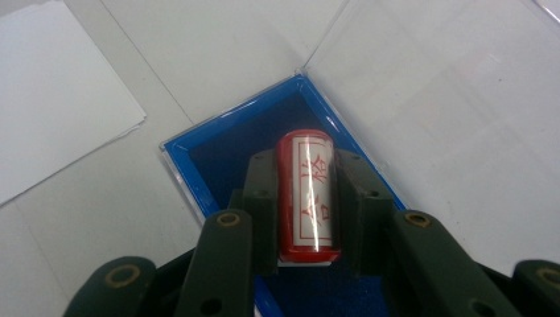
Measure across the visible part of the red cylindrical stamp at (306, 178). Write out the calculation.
True size ≈ 4.1 cm
Endpoints: (304, 129), (310, 261)
Apparent size = √((310 - 304)² + (261 - 129)²) = 132 px
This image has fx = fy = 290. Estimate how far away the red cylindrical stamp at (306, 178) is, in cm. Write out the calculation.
Distance from the camera = focal length × true size / apparent size = 290 × 4.1 / 132 = 9.0 cm
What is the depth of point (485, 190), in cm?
16.2
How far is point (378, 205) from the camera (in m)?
0.07
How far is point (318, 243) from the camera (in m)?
0.08
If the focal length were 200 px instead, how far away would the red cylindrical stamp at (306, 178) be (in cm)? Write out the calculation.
Distance from the camera = focal length × true size / apparent size = 200 × 4.1 / 132 = 6.2 cm
